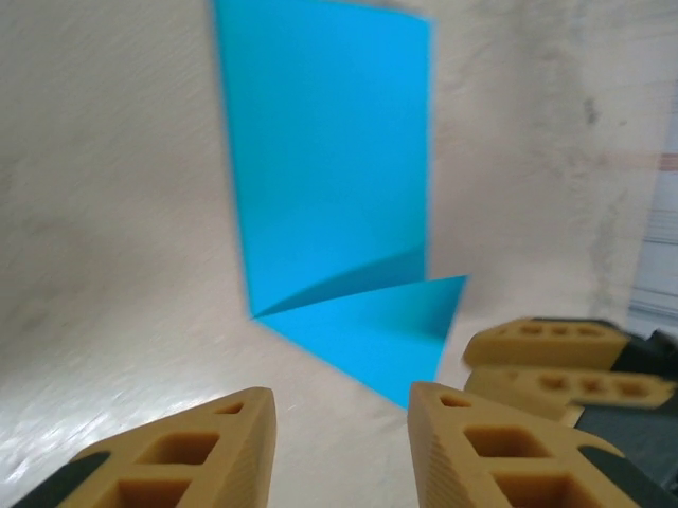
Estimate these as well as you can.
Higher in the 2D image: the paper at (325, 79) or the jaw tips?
The paper at (325, 79).
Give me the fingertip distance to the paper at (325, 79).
0.109 metres.
